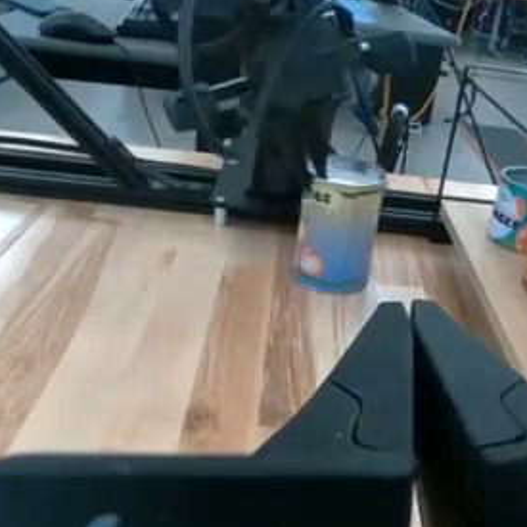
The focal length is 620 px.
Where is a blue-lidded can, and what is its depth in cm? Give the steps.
Location: (342, 202)
Opposite edges: (327, 290), (349, 157)
Size in the image = sqrt((349 - 327)^2 + (290 - 157)^2) = 135 px
True size: about 11.3 cm
Depth = focal length * true size / size in the image = 620 * 11.3 / 135 = 51.9 cm
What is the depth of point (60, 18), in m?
0.98
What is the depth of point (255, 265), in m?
0.55
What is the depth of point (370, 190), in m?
0.50
